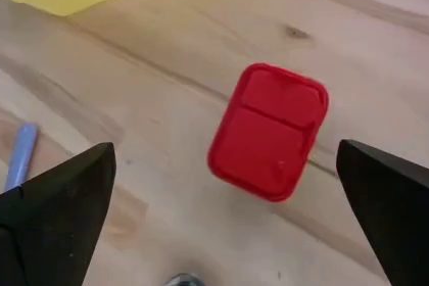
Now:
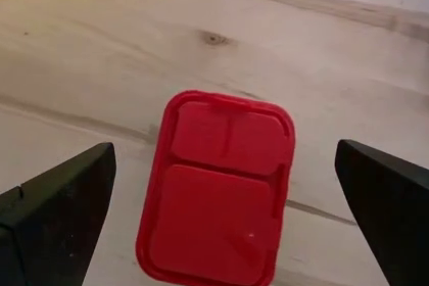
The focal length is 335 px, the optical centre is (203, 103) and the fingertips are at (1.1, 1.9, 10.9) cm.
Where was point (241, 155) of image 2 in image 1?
[286, 110]
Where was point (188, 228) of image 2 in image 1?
[242, 148]
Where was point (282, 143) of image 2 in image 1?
[317, 108]
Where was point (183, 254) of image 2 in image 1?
[235, 164]
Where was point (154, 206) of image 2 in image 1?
[224, 130]
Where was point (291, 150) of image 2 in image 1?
[323, 114]
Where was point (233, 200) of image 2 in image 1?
[275, 138]
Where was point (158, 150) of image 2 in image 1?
[233, 98]
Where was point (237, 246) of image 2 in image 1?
[271, 168]
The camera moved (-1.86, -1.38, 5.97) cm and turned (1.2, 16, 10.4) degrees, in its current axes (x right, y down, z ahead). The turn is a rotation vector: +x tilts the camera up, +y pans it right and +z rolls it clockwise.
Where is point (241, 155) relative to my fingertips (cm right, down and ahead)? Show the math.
Same point in image 1: (286, 110)
Lens distortion: small
With the camera's turn undone = (286, 110) rotated by (-1.2, -16, -10.4) degrees = (192, 110)
Shift in x = 192 - 241 = -49 px
Pixels from centre = 192 - 203 = -11 px
Depth = (focal length × move right - pixels from centre × move ahead) / shift = (335 × (-1.86) - (-11) × 5.97) / (-49) = (-623.1 - (-65.67)) / (-49) = -557.43 / (-49) = 11.4 cm
Right of the camera = (x - centre x) × depth / focal length = (241 - 203) × 11.4 / 335 = 1.3 cm
Down from the camera = (y - centre y) × depth / focal length = (155 - 103) × 11.4 / 335 = 1.8 cm
Offset = (right, down, depth) - fingertips = (1.3, 1.8, 11.4) - (1.1, 1.9, 10.9) = (0.2, -0.1, 0.5) cm
Between the fingers? yes
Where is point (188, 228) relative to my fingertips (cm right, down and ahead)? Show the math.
Same point in image 1: (242, 148)
Lens distortion: small
With the camera's turn undone = (242, 148) rotated by (-1.2, -16, -10.4) degrees = (157, 156)
Shift in y = 156 - 228 = -72 px
Pixels from centre = 156 - 103 = 53 px
Depth = (focal length × move down - pixels from centre × move ahead) / shift = (335 × (-1.38) - 53 × 5.97) / (-72) = (-462.3 - 316.41) / (-72) = -778.71 / (-72) = 10.8 cm
Right of the camera = (x - centre x) × depth / focal length = (188 - 203) × 10.8 / 335 = -0.5 cm
Down from the camera = (y - centre y) × depth / focal length = (228 - 103) × 10.8 / 335 = 4.0 cm
Offset = (right, down, depth) - fingertips = (-0.5, 4.0, 10.8) - (1.1, 1.9, 10.9) = (-1.6, 2.1, -0.1) cm
Between the fingers? no
